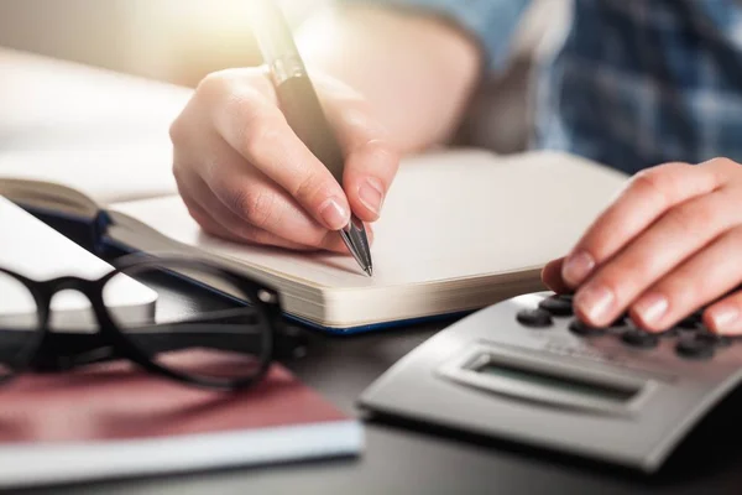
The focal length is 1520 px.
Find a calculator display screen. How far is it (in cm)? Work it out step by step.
Position in the image: (555, 383)
Opposite edges: (477, 368), (631, 397)
Size in pixels = sqrt((631 - 477)^2 + (397 - 368)^2) = 157 px
Physical size ≈ 4.4 cm
Depth = focal length * physical size / size in pixels = 1520 * 4.4 / 157 = 42.6 cm
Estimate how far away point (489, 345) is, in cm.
44.5
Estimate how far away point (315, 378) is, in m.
0.45
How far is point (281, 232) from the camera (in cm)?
53.0
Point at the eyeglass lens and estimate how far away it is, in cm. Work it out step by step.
Position in the image: (192, 322)
Opposite edges: (105, 286), (268, 357)
Size in pixels = sqrt((268 - 105)^2 + (357 - 286)^2) = 178 px
Physical size ≈ 5.2 cm
Depth = focal length * physical size / size in pixels = 1520 * 5.2 / 178 = 44.4 cm
